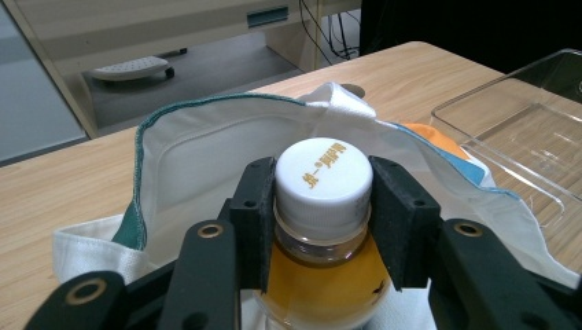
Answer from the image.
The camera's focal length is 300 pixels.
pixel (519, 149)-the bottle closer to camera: bottle
